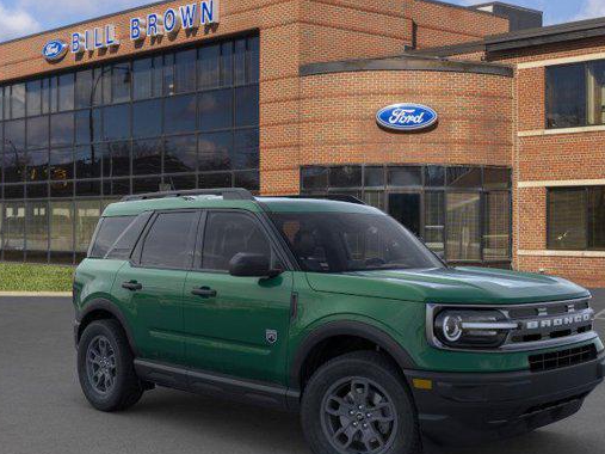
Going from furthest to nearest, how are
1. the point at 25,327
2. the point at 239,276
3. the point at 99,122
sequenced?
the point at 99,122, the point at 25,327, the point at 239,276

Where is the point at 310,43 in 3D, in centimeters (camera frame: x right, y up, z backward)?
(27, 580, -2624)

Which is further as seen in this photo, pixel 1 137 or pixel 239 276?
pixel 1 137

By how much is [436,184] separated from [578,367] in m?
19.5

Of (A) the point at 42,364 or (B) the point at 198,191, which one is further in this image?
(A) the point at 42,364

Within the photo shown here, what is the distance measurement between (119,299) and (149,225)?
712mm

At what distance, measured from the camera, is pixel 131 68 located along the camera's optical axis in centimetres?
3179

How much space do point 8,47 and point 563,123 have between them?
2462cm

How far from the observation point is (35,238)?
1415 inches

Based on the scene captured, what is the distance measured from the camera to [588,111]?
2378 centimetres

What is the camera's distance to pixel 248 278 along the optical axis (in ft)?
20.1

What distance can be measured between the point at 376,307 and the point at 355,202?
207 centimetres

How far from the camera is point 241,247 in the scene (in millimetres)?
6467

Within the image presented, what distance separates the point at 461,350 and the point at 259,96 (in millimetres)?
23018

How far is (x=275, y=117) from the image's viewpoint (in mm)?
26636

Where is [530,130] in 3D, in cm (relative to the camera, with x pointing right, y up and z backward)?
(690, 291, -2497)

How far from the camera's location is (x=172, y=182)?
30463 millimetres

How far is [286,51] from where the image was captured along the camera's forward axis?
26.3 meters

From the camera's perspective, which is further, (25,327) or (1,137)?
(1,137)

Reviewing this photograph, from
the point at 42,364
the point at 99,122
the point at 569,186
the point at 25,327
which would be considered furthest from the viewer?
the point at 99,122

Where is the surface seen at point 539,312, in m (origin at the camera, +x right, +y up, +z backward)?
(1.55, -0.56, -5.35)

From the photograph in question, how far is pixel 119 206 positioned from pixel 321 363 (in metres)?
3.10

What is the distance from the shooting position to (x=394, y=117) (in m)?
24.6
